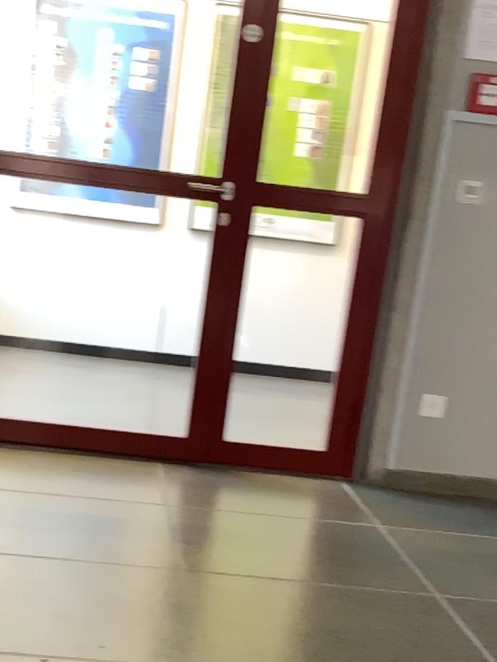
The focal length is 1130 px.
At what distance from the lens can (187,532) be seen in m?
3.41

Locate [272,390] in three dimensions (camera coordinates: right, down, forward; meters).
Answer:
(0.10, 0.25, 4.89)

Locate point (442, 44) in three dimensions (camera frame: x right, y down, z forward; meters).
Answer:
(0.70, -1.03, 4.33)

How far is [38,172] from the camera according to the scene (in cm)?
428

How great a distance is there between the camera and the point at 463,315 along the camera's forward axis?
4.46m

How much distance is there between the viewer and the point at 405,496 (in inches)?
168

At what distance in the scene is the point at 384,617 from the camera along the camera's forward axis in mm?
2902

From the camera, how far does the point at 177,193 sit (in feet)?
14.1

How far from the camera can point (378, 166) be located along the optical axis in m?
4.38

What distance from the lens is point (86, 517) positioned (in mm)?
3438

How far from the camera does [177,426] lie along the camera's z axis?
4.51m
